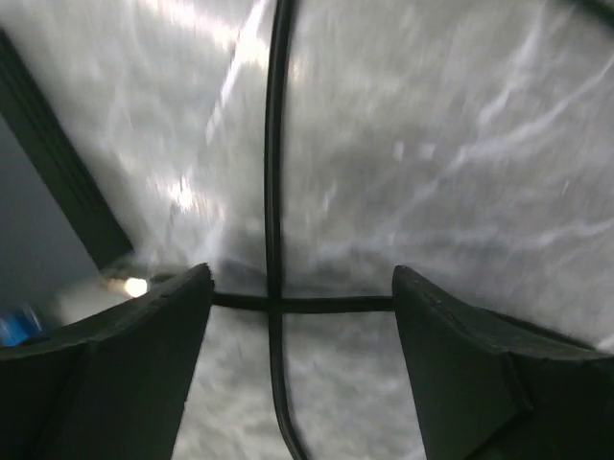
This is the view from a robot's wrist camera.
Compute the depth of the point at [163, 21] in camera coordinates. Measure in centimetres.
13.4
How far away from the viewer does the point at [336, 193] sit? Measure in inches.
5.9
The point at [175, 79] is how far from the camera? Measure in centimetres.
14.0
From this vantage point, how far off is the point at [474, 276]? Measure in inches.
6.2
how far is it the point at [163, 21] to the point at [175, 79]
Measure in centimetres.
2.0
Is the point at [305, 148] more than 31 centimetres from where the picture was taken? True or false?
False
